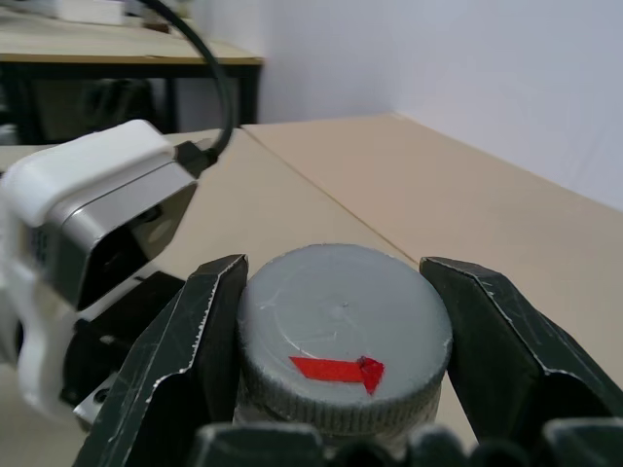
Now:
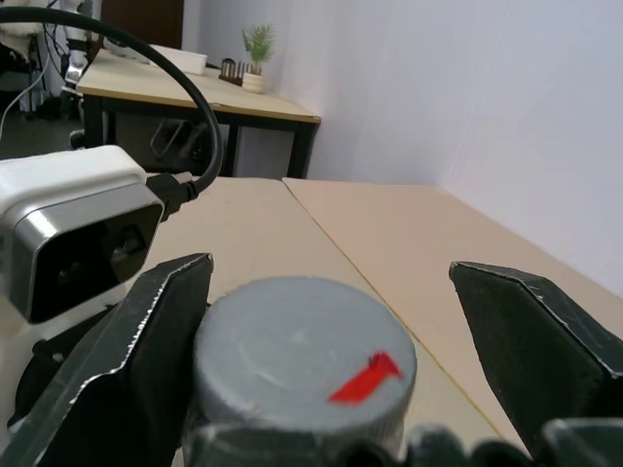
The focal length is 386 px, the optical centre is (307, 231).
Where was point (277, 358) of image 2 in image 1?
moved
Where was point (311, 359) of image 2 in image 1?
moved
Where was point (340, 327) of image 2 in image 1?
moved
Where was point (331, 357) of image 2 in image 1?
moved
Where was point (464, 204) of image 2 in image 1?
[421, 127]
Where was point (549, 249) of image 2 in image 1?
[504, 157]
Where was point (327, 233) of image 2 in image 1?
[300, 173]
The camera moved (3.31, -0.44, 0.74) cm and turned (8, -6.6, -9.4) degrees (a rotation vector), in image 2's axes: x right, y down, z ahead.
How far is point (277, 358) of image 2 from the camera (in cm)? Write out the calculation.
Same point in image 1: it moved, so can't triangulate
Depth ≈ 6.9 cm
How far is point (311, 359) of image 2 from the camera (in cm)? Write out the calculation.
Same point in image 1: it moved, so can't triangulate
Depth ≈ 7.1 cm
